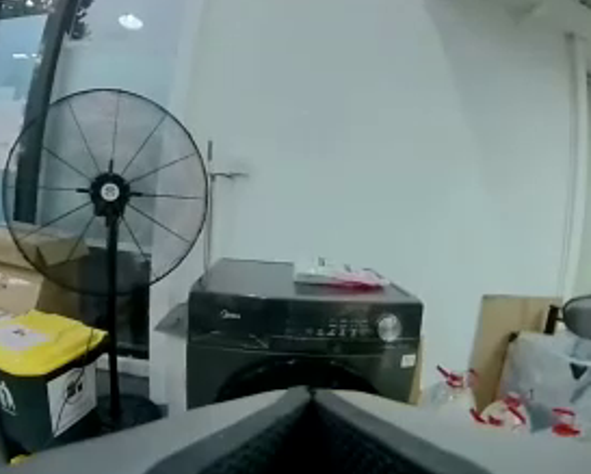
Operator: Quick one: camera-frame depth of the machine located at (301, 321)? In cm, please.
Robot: 77.1 cm
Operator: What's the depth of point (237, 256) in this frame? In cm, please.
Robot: 151.6 cm
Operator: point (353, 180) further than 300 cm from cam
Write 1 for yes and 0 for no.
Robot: 0
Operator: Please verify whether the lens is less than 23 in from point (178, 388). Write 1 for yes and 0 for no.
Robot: 0
